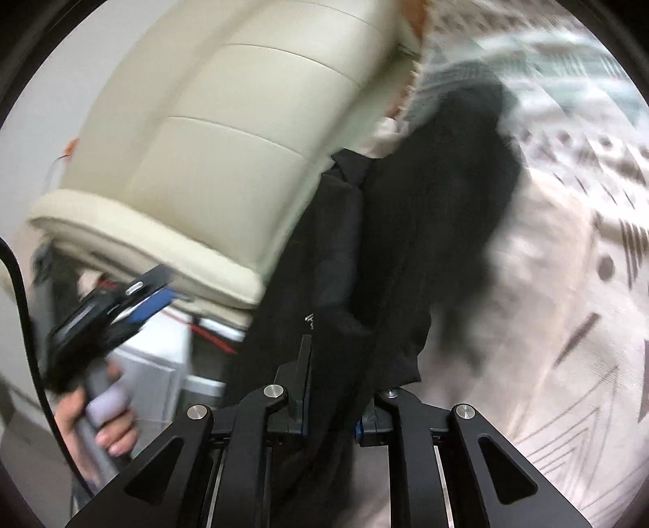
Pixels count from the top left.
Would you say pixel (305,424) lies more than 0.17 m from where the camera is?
no
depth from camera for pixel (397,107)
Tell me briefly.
Pixel (397,107) lies at roughly 0.349 m from the camera.
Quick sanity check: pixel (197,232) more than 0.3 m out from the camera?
yes
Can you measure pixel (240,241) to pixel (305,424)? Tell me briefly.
Measured in 3D, the distance from pixel (240,241) to pixel (305,424) is 0.475 m.
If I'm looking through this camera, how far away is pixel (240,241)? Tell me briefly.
Pixel (240,241) lies at roughly 0.494 m from the camera.
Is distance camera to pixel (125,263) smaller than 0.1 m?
no
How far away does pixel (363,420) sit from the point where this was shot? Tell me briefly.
Relative to the camera, pixel (363,420) sits at a depth of 0.073 m.
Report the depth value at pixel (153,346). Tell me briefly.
Seen from the camera, pixel (153,346) lies at a depth of 0.320 m.
